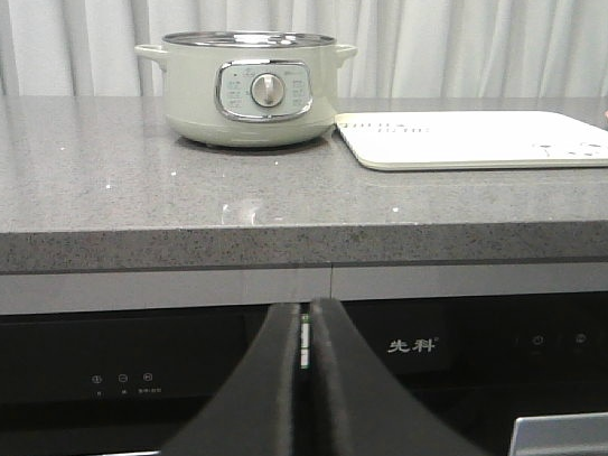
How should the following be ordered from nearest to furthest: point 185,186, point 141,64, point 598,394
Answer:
1. point 185,186
2. point 598,394
3. point 141,64

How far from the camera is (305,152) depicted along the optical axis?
2.368 ft

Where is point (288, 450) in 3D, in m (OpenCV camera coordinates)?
(-0.002, 0.026, 0.068)

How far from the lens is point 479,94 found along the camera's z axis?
113.5 centimetres

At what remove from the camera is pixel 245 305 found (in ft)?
1.795

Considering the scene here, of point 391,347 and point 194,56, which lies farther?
point 194,56

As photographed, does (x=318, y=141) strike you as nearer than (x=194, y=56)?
No

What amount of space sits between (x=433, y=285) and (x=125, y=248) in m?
0.297

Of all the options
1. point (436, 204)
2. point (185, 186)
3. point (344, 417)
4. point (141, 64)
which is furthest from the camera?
point (141, 64)

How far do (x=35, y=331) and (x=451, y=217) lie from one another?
408 millimetres

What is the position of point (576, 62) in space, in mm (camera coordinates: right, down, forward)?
(562, -343, 1142)

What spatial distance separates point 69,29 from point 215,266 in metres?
0.751

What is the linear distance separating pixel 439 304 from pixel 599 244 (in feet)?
0.531

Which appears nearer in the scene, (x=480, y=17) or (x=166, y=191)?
(x=166, y=191)

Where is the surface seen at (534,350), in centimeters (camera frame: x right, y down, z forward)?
(24.5, 13.0, 60.4)

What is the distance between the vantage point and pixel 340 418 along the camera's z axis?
3.00 inches

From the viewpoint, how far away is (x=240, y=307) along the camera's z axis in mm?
547

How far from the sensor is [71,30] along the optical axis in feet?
3.396

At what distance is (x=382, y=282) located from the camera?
551mm

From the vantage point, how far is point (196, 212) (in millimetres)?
531

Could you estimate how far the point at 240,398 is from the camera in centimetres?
8.1

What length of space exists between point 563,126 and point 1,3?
3.290 ft

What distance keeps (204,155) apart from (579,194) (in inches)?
17.20
